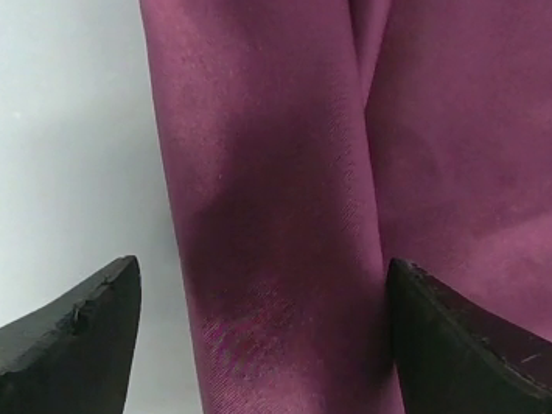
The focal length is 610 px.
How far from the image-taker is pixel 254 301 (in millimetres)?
134

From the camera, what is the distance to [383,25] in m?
0.161

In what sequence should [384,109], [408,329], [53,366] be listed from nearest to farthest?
1. [53,366]
2. [408,329]
3. [384,109]

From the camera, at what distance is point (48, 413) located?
3.49 inches

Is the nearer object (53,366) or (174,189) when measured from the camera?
(53,366)

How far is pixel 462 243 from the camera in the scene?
7.11 inches

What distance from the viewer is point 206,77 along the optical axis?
0.126m

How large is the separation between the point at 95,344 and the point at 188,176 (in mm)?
40

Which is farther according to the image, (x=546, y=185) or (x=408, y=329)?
(x=546, y=185)

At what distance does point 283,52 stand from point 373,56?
4.0cm

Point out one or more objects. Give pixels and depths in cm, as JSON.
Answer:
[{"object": "napkin", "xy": [540, 137], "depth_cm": 17.5}]

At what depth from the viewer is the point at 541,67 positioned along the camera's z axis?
0.558ft

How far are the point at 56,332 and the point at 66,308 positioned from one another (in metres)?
0.012

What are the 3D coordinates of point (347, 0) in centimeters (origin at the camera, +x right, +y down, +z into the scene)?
(1.6, -4.8, 14.0)

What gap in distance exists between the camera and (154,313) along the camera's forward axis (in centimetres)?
17.8

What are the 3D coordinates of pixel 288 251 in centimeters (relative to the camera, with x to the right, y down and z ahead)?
(0.3, 0.9, 13.5)

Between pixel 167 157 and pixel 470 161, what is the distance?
0.298ft

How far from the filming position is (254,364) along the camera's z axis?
0.442ft
